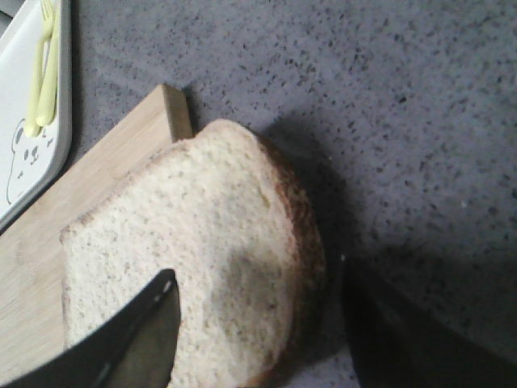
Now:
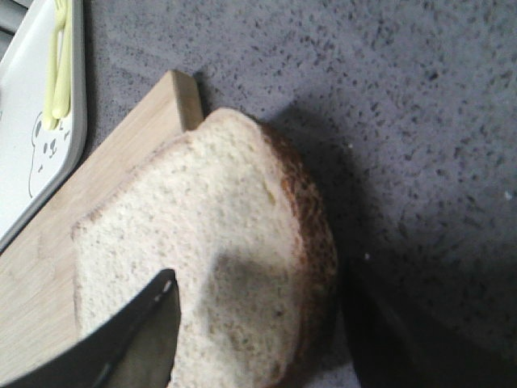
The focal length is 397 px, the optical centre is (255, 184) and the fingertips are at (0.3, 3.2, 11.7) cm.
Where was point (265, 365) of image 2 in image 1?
[258, 354]
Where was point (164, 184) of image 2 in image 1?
[160, 189]
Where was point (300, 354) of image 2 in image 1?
[293, 342]
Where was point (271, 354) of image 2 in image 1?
[264, 343]
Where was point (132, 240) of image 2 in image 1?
[125, 242]
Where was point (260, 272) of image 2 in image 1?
[255, 269]
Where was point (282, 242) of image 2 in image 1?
[276, 241]
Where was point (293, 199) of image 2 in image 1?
[287, 202]
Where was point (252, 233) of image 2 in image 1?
[247, 233]
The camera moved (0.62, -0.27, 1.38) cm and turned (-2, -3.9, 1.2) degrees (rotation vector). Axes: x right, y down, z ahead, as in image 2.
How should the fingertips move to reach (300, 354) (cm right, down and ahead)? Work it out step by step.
Match in image 1: (293, 342)
Lens distortion: small
Corrected for the turn = (293, 342) rotated by (2, 3.9, -1.2) degrees = (323, 326)
Shift in y = 326 − 354 = -28 px
Pixels from centre = 326 − 184 = 142 px
Depth = (focal length × move down − pixels from centre × move ahead) ÷ shift = (397 × (-0.27) − 142 × 1.38) ÷ (-28) = (-107.19 − 195.96) ÷ (-28) = -303.15 ÷ (-28) = 10.8 cm
Right of the camera = (x − centre x) × depth ÷ focal length = (300 − 255) × 10.8 ÷ 397 = 1.2 cm
Down from the camera = (y − centre y) × depth ÷ focal length = (354 − 184) × 10.8 ÷ 397 = 4.6 cm
Offset = (right, down, depth) − fingertips = (1.2, 4.6, 10.8) − (0.3, 3.2, 11.7) = (0.9, 1.4, -0.9) cm
Would the fingertips close on that exact spot? maybe
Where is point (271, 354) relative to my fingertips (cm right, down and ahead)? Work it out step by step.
Match in image 1: (264, 343)
Lens distortion: small
Corrected for the turn = (264, 343) rotated by (2, 3.9, -1.2) degrees = (294, 327)
Shift in y = 327 − 354 = -27 px
Pixels from centre = 327 − 184 = 143 px
Depth = (focal length × move down − pixels from centre × move ahead) ÷ shift = (397 × (-0.27) − 143 × 1.38) ÷ (-27) = (-107.19 − 197.34) ÷ (-27) = -304.53 ÷ (-27) = 11.3 cm
Right of the camera = (x − centre x) × depth ÷ focal length = (271 − 255) × 11.3 ÷ 397 = 0.5 cm
Down from the camera = (y − centre y) × depth ÷ focal length = (354 − 184) × 11.3 ÷ 397 = 4.8 cm
Offset = (right, down, depth) − fingertips = (0.5, 4.8, 11.3) − (0.3, 3.2, 11.7) = (0.2, 1.6, -0.4) cm
Would the fingertips close on that exact spot? maybe
